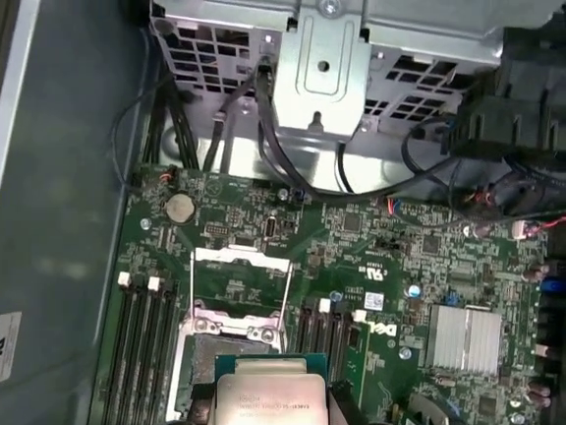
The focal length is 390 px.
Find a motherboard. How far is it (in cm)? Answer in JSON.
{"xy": [416, 304], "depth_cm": 27.1}
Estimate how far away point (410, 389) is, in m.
0.27
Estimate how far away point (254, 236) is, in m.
0.28
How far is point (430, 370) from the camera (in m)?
0.27
